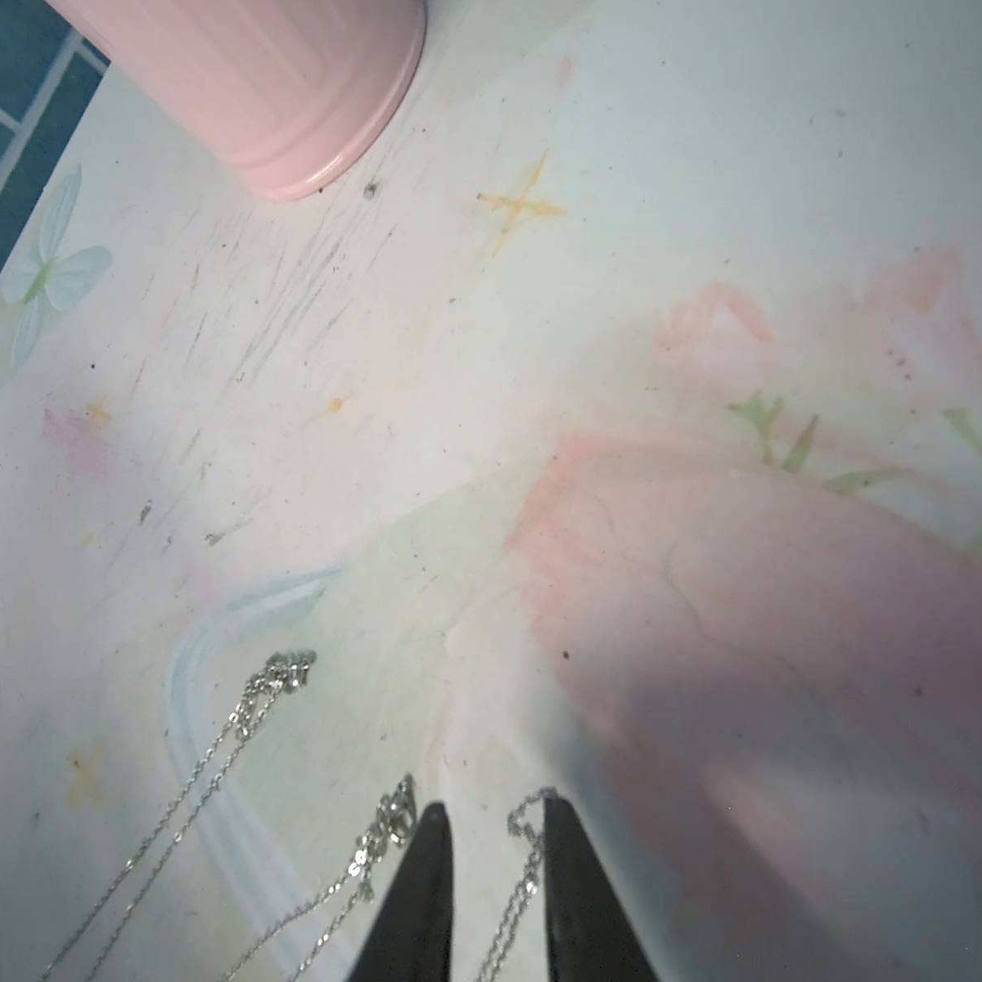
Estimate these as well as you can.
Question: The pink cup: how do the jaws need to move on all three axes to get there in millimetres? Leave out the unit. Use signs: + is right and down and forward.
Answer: (-62, -121, 138)

